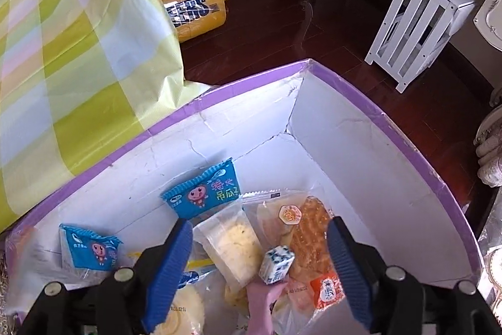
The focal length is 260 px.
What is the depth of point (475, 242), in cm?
14.7
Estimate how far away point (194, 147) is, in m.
0.22
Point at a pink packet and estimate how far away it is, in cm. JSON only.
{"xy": [262, 320], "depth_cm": 17.7}
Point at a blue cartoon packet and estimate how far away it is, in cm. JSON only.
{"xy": [204, 196], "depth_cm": 22.9}
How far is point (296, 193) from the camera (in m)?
0.24
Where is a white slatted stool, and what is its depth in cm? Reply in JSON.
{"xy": [419, 27], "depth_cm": 72.8}
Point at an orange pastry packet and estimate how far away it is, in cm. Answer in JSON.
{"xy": [304, 231], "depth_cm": 21.5}
